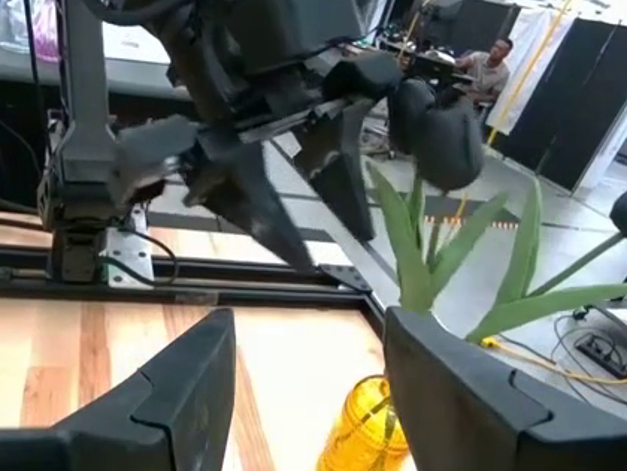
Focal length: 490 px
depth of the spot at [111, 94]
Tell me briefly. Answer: Its depth is about 75.9 cm.
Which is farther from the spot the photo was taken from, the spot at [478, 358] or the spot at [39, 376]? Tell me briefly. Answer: The farther one is the spot at [39, 376].
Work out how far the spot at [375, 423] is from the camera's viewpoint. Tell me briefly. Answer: Roughly 37.7 cm from the viewpoint.
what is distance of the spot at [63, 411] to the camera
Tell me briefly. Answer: Around 37.8 cm.
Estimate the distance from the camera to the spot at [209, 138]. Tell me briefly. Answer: I'd say 23.6 cm.
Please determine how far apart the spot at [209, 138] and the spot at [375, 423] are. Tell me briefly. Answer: My estimate is 26.0 cm.
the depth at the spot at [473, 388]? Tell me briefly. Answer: I'd say 7.0 cm.
